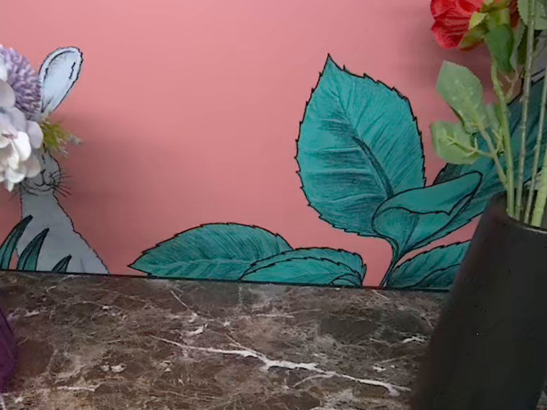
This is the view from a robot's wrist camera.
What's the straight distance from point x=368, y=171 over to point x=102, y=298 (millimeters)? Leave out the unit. 379
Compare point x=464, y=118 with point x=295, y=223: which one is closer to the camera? point x=464, y=118
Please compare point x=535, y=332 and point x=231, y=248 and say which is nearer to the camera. point x=535, y=332
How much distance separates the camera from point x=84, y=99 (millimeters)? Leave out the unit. 601
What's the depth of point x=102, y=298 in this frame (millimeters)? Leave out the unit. 608
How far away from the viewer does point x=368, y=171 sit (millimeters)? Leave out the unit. 658
